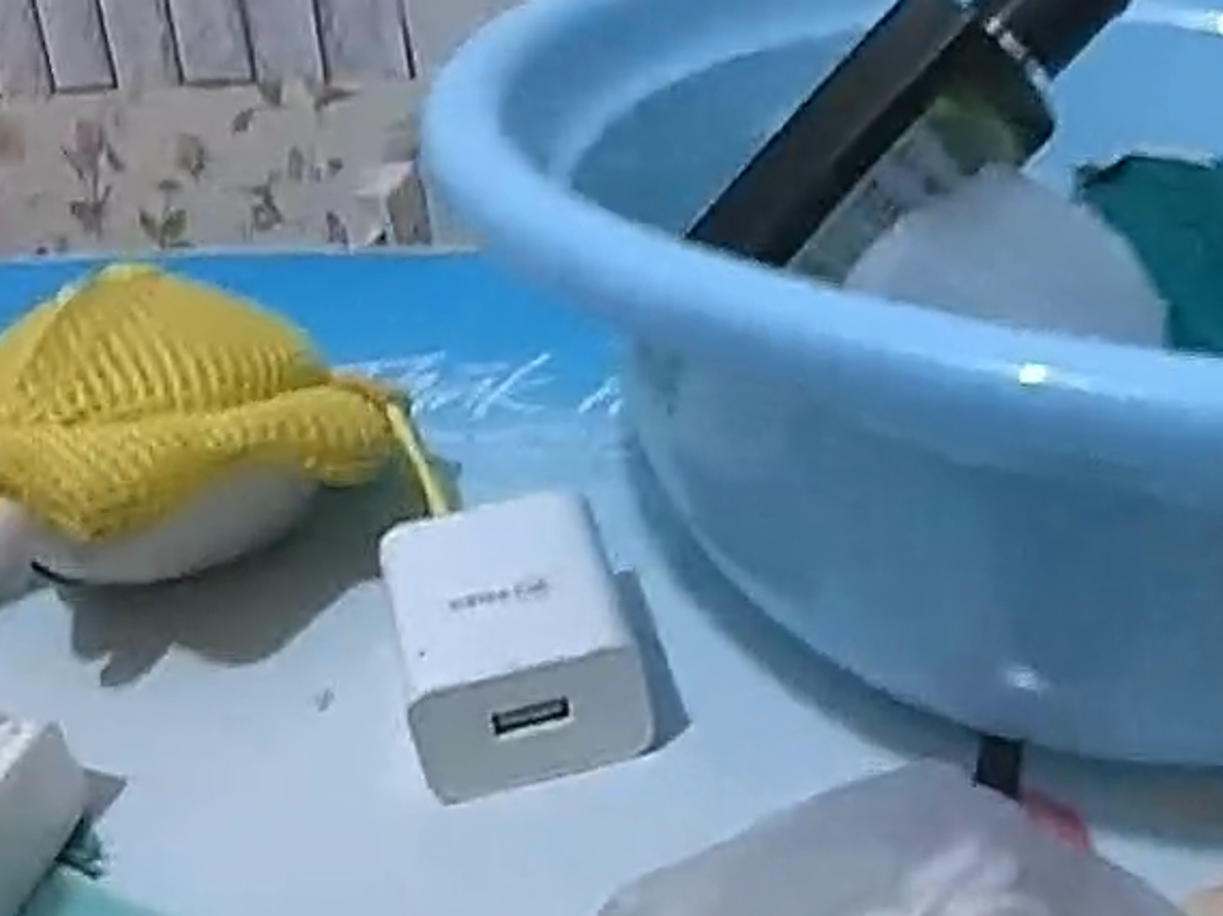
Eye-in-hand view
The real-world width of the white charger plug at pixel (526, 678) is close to 36 mm.
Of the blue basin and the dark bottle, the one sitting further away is the dark bottle.
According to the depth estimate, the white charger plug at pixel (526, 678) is 199 mm from the camera.
